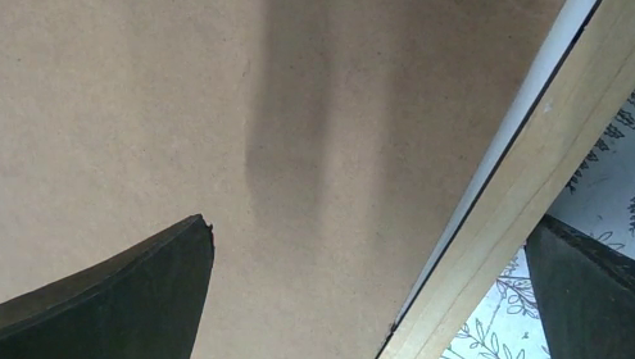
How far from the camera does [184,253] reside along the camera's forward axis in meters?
0.13

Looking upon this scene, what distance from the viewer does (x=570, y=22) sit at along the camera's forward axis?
0.364 feet

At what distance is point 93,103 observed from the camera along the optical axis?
0.657 ft

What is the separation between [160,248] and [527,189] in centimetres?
8.4

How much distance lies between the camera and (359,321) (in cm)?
17.9

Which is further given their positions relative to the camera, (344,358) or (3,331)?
(344,358)

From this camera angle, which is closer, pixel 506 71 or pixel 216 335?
pixel 506 71

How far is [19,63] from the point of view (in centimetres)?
21.1

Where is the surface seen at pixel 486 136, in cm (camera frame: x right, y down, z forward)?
(4.1, -1.0, 13.2)

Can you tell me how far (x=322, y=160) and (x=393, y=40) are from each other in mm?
42

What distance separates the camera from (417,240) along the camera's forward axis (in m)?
0.15

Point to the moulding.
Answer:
(592, 90)

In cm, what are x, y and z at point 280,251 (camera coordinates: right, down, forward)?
(-1.2, 2.4, 18.4)

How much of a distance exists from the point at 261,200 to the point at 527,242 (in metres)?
0.08

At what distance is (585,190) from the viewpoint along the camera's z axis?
0.447 feet

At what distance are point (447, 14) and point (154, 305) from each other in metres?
0.09

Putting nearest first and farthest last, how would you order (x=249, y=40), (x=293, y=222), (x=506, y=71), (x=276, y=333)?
(x=506, y=71), (x=249, y=40), (x=293, y=222), (x=276, y=333)

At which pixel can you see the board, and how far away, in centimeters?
(143,39), 17.6 centimeters

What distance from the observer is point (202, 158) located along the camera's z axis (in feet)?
0.60
